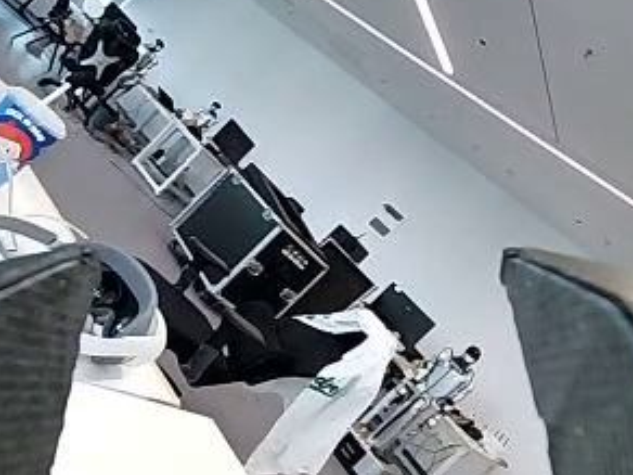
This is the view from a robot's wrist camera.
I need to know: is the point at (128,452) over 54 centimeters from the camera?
yes

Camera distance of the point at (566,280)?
Close to 7.9 centimeters.

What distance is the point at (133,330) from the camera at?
About 74.8 centimeters from the camera.

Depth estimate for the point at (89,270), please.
The camera is 9.3 centimeters from the point at (89,270).

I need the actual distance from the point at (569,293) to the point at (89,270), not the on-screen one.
Around 6.4 centimeters.

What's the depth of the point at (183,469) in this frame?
I'd say 75.0 centimeters.

